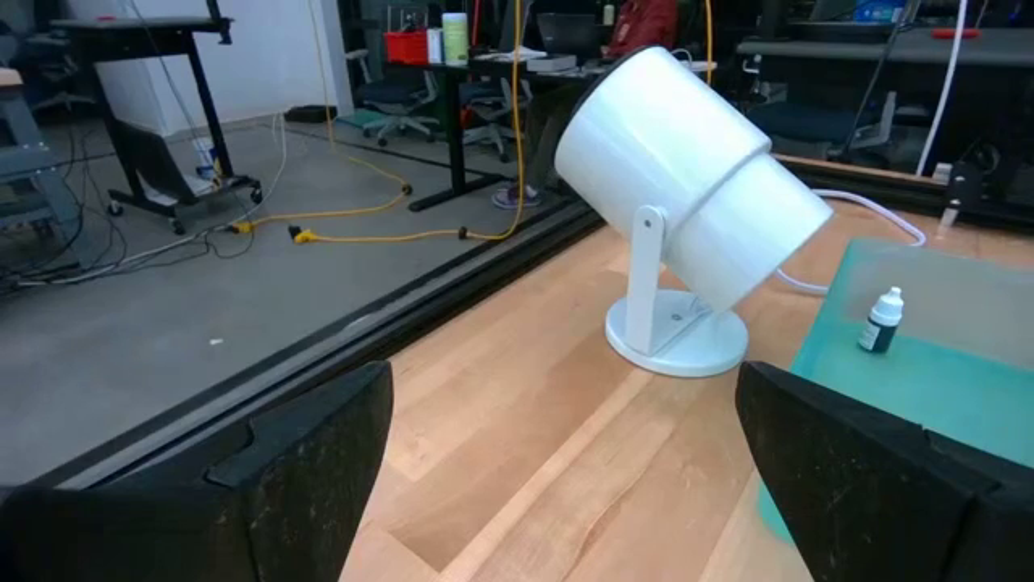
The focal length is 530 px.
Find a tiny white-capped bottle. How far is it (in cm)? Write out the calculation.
Location: (884, 316)
Edges: (870, 351), (896, 289)
Span in pixels = sqrt((896 - 870)^2 + (351 - 289)^2) = 67 px
Real span: about 4.9 cm
Distance from the camera = focal length * real span / span in pixels = 530 * 4.9 / 67 = 38.8 cm
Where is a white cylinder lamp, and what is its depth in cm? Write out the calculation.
Location: (663, 151)
Edges: (564, 132), (749, 292)
Span in pixels = sqrt((749 - 564)^2 + (292 - 132)^2) = 245 px
Real span: about 14.8 cm
Distance from the camera = focal length * real span / span in pixels = 530 * 14.8 / 245 = 32.0 cm
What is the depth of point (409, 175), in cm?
291.9
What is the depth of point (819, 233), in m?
0.60
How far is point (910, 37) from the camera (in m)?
0.90
